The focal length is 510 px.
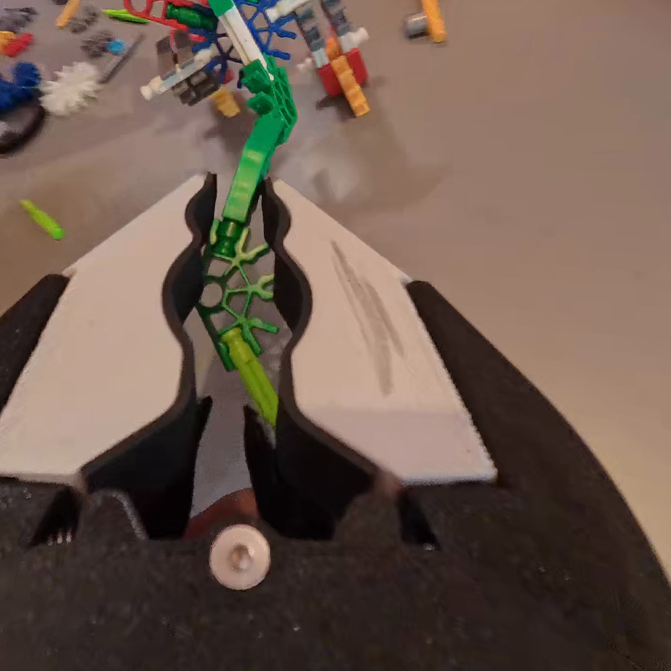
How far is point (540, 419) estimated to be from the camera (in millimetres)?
80

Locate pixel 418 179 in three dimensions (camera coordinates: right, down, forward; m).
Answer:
(0.031, -0.065, 0.204)

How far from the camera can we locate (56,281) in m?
0.085

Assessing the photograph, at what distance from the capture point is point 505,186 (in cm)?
19.7

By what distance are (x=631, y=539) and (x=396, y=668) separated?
0.033 metres

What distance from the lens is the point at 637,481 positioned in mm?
167

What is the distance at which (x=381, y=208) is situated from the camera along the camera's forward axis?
8.01 inches

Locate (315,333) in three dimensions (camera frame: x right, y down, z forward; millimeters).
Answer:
(-4, -2, 86)

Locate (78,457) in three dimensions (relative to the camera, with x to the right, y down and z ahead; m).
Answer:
(-0.033, 0.015, 0.064)

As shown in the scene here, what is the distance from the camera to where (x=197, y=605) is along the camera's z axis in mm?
53

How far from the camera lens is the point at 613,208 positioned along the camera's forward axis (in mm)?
187

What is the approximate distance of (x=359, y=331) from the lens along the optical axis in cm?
8.7

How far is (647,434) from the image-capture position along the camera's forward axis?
6.67 inches
